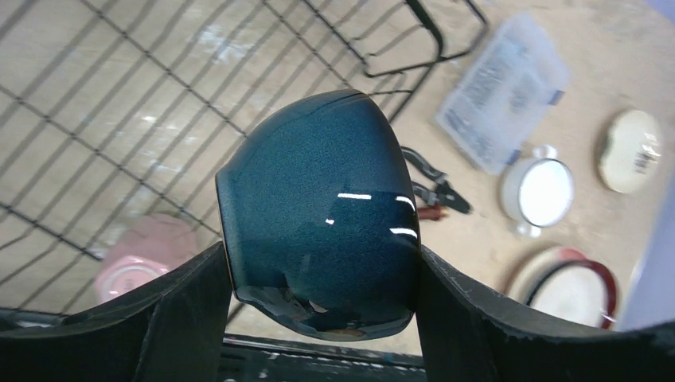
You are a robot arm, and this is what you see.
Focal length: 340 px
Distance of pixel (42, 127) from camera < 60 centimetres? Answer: Yep
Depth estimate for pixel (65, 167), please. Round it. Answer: 0.38 metres
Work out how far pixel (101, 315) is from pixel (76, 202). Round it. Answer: 0.40 metres
